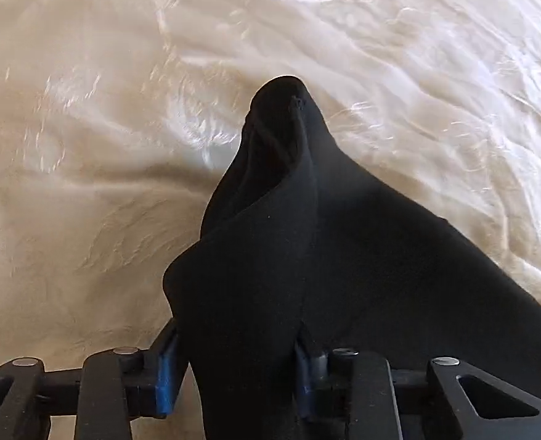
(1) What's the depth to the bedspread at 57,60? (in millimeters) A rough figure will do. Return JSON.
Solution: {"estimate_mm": 216}
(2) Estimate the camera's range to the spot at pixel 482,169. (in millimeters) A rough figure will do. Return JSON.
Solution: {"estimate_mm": 296}
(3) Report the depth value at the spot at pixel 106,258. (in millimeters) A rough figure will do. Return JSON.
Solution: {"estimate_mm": 183}
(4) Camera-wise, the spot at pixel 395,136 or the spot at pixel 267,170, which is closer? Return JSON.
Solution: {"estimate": "spot at pixel 267,170"}
